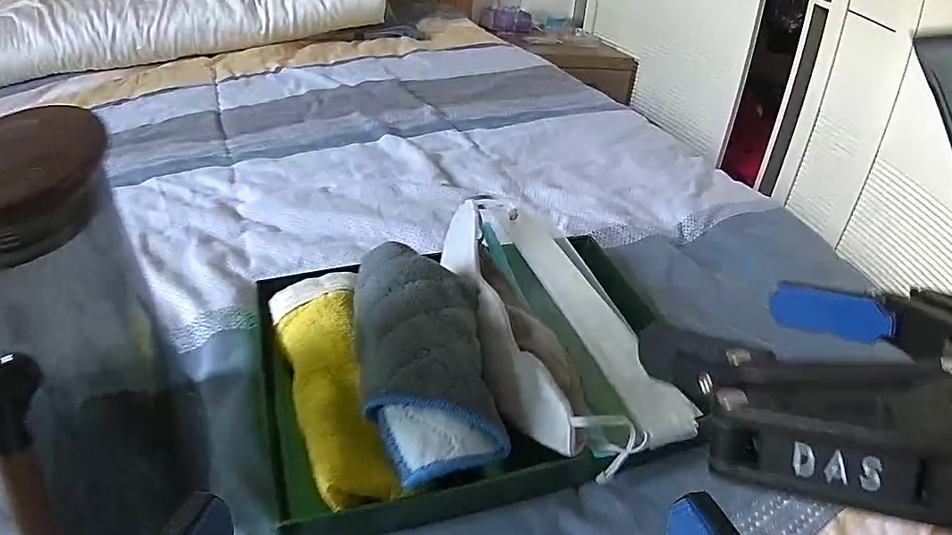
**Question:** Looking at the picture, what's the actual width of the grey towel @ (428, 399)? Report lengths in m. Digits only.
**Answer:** 0.070

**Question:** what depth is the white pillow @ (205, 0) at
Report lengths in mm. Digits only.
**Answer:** 897

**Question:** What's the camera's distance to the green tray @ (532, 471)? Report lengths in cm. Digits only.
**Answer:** 29.8

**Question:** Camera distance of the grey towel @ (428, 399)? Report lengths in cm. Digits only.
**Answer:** 28.8

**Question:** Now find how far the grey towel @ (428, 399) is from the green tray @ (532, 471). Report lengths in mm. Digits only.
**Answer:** 70

